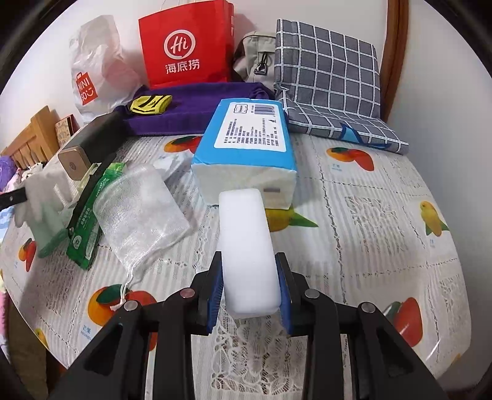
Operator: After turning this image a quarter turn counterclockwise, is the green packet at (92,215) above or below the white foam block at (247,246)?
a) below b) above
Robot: a
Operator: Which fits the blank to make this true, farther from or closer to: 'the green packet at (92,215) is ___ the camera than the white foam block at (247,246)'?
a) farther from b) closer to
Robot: a
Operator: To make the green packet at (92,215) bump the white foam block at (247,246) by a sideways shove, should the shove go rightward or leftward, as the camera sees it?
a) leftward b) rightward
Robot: b
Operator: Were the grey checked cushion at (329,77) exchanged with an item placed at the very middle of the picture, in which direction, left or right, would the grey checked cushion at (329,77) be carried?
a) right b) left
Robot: b
